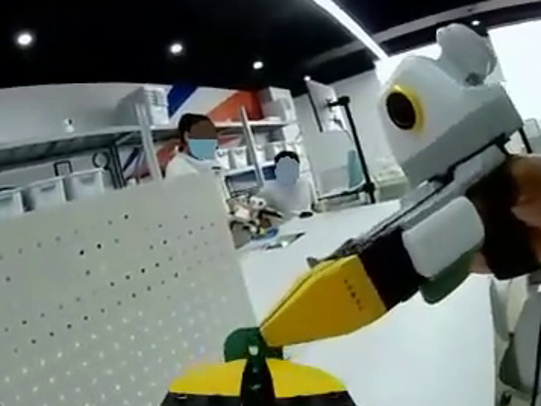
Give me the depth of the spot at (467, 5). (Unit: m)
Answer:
About 3.439 metres.
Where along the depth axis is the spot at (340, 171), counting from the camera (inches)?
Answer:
About 176.3 inches.
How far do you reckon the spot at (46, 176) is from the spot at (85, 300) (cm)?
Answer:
About 267.4 centimetres.
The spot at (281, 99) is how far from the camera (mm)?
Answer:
About 5088 millimetres.
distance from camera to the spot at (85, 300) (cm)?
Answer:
About 32.8 centimetres.
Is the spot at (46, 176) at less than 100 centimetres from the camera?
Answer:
No.
